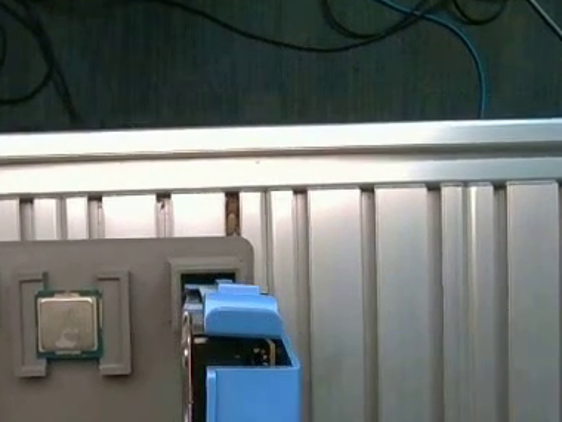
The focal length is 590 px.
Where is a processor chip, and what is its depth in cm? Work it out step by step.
Location: (67, 314)
Opposite edges: (68, 292), (68, 357)
Apparent size = 357 - 292 = 65 px
Physical size ≈ 3.6 cm
Distance from the camera = focal length × physical size / apparent size = 590 × 3.6 / 65 = 32.7 cm
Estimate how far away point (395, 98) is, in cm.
118.9
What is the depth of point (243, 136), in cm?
34.1
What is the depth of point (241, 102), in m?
1.180
